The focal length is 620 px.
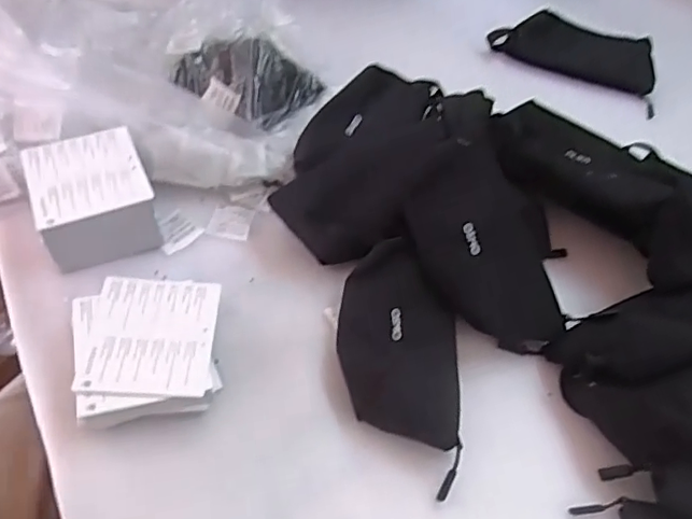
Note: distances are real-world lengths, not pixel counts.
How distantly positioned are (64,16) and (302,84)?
285 mm

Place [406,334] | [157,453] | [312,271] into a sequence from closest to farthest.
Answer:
1. [157,453]
2. [406,334]
3. [312,271]

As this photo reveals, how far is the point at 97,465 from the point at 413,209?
1.032 feet

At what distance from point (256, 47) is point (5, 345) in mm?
433

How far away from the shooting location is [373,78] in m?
0.645

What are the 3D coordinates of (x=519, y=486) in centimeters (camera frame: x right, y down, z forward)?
(12.5, 16.4, 45.3)

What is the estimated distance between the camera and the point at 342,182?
556mm

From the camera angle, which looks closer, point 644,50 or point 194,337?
point 194,337

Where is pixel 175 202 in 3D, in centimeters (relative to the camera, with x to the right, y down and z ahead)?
(-16.2, -5.4, 59.3)

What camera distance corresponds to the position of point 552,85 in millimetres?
805

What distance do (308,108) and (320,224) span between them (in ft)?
0.576

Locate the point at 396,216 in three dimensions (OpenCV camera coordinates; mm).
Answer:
(44, -37, 541)

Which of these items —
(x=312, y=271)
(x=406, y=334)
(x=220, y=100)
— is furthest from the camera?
(x=220, y=100)

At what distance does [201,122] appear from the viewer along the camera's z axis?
0.600 m

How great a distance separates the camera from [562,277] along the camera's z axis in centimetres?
59.2

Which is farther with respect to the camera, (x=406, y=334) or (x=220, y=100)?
(x=220, y=100)

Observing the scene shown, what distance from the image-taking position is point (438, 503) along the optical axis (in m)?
0.439

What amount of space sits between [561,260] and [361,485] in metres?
0.301

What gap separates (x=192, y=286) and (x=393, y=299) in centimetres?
16.2

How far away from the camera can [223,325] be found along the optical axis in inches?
20.40

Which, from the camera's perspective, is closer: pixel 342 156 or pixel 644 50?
pixel 342 156

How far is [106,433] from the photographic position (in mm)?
443

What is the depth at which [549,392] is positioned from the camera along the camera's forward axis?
1.656 ft
